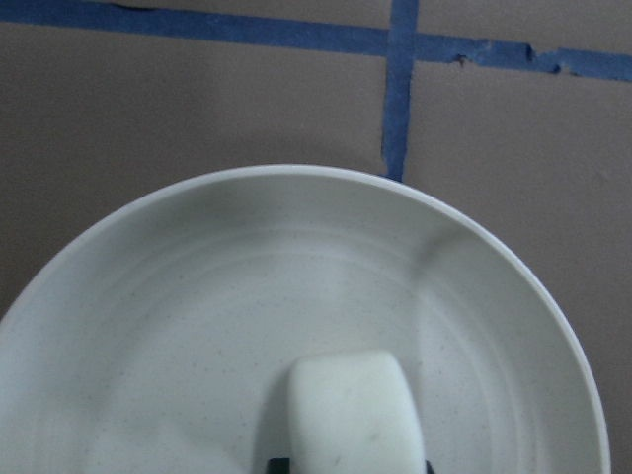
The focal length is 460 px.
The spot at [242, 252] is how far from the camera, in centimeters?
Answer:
16 centimeters
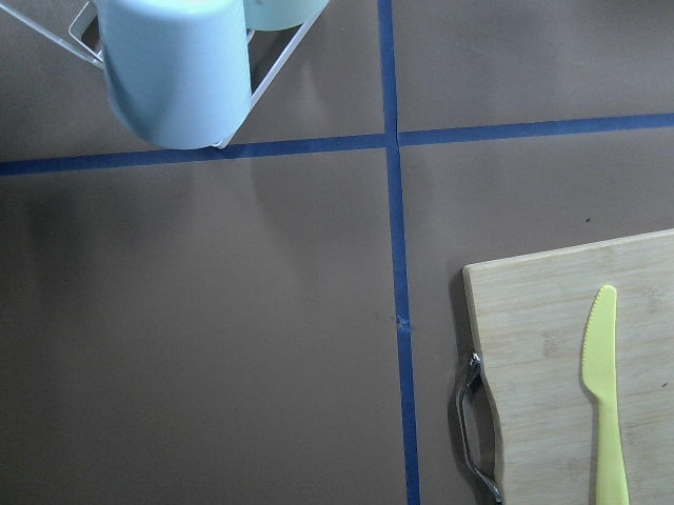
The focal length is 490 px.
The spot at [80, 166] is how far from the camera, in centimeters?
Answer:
35 centimeters
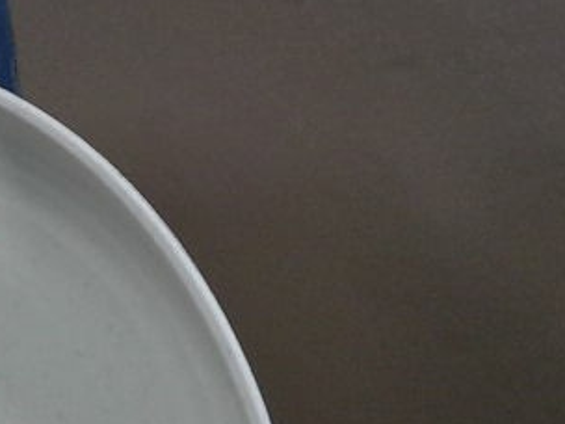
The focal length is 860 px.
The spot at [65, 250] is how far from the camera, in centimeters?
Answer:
19 centimeters
